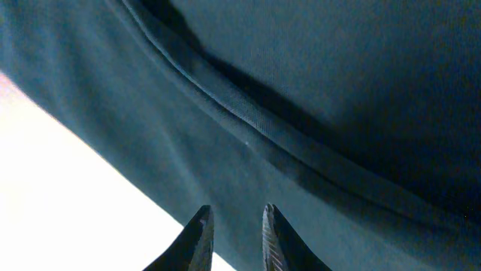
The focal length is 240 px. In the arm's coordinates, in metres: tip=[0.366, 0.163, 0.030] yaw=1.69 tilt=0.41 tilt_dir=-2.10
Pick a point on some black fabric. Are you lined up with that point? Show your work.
Black fabric: pixel (237, 123)
Spot straight below the gripper: (263, 183)
Gap right in the picture ≈ -0.015 m
Gap up in the picture ≈ 0.034 m
Picture right, in the arm's axes = (cos(yaw), sin(yaw)) = (cos(1.69), sin(1.69)) = (-0.119, 0.993)
Picture up, in the arm's axes = (-sin(yaw), cos(yaw)) = (-0.993, -0.119)
Move = gap right × picture right + gap up × picture up = -0.015 × (-0.119, 0.993) + 0.034 × (-0.993, -0.119) = (-0.032, -0.019) m
Target = tip + move = (0.366, 0.163) + (-0.032, -0.019) = (0.334, 0.144) m
Length of the move = √((-0.032)² + (-0.019)²) = 0.037 m
Lined up (within 0.02 m)? 0.037 ≥ 0.02, so no
